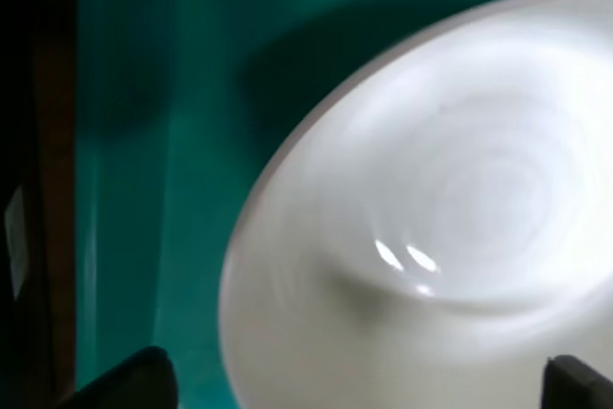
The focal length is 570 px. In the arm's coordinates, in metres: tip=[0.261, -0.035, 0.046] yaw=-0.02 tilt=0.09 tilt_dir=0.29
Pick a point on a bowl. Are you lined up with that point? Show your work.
Bowl: pixel (589, 183)
Where the gripper would land: (341, 239)
Error right in the image: about 0.060 m
Error up in the image: about 0.011 m
Image right, in the arm's axes = (cos(yaw), sin(yaw)) = (cos(-0.02), sin(-0.02)) = (1.000, -0.020)
Image up, in the arm's axes = (-sin(yaw), cos(yaw)) = (0.020, 1.000)
Move = error right * image right + error up * image up = 0.060 * (1.000, -0.020) + 0.011 * (0.020, 1.000) = (0.060, 0.010) m
Target = tip + move = (0.261, -0.035) + (0.060, 0.010) = (0.321, -0.025) m
Length of the move = sqrt(0.060^2 + 0.010^2) = 0.061 m
Lined up (within 0.02 m)? 0.061 >= 0.02, so no
